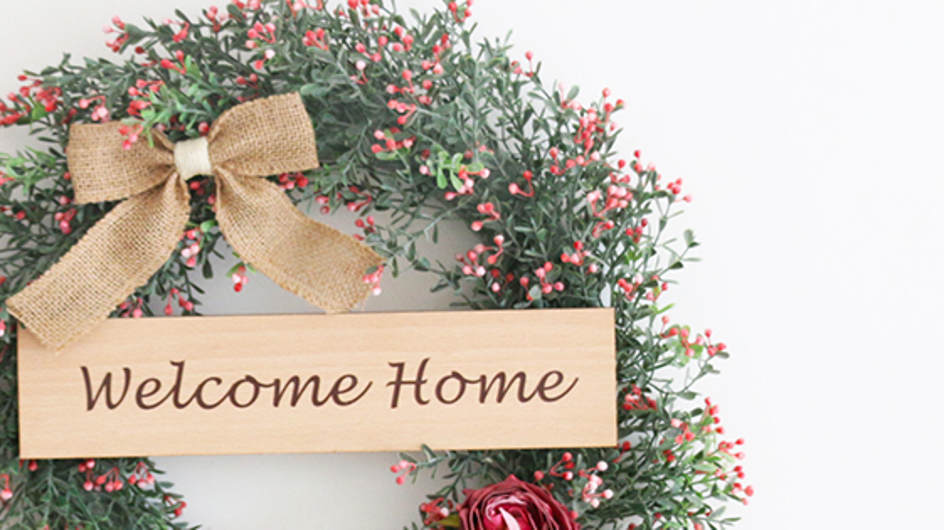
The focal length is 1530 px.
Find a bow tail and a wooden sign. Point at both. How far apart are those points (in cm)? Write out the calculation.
Bow tail: pixel (105, 266), depth ≈ 78.4 cm
Wooden sign: pixel (325, 384), depth ≈ 80.2 cm
Offset across the image ≈ 12.8 cm
Depth offset = 80.2 - 78.4 = 1.8 cm
Total distance = √(offset across the image² + depth offset²) = √(12.8² + 1.8²) = 12.9 cm
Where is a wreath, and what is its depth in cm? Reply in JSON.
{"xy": [482, 522], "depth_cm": 79.2}
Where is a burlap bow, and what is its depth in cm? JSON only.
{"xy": [169, 217], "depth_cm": 78.7}
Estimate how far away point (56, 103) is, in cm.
79.7
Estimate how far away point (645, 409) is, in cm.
81.1
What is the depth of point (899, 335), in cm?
86.3
